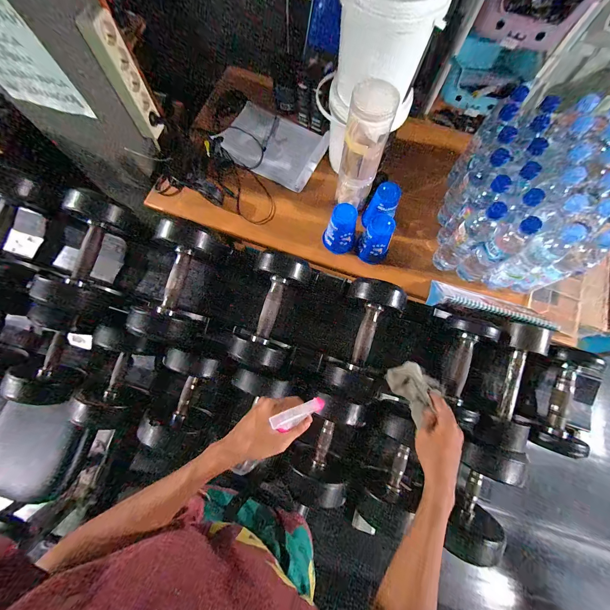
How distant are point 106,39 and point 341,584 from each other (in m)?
1.241

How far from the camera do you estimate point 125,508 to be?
0.335 m

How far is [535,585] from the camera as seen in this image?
1.293 metres

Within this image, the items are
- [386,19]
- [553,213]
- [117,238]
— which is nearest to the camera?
[386,19]

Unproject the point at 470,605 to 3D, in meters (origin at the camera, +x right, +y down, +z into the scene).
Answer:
(0.695, 1.254, 1.130)

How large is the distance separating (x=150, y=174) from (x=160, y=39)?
347mm

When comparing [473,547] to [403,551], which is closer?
[403,551]

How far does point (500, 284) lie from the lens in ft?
2.212

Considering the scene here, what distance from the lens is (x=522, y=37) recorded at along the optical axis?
1.059 meters

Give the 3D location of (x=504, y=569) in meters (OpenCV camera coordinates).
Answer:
(1.011, 1.339, 1.371)

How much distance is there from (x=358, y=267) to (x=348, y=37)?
0.497m

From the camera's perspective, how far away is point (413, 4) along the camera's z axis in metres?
0.465

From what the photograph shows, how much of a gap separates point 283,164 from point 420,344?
617mm

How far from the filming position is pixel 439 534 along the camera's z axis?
1.216 ft

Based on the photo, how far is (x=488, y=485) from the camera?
4.680 feet

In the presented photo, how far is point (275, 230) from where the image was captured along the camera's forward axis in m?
0.788

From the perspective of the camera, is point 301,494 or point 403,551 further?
point 301,494

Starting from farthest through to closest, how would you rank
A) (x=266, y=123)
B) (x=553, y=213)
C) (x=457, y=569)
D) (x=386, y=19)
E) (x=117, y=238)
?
(x=457, y=569), (x=266, y=123), (x=117, y=238), (x=553, y=213), (x=386, y=19)

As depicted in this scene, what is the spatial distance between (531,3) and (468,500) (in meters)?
1.628

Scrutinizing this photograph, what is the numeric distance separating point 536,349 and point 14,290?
1.238m

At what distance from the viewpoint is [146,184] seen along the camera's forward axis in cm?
76.4

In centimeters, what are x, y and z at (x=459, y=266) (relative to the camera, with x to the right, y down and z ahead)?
(39.2, -9.7, 69.7)

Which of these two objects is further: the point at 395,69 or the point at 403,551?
the point at 395,69
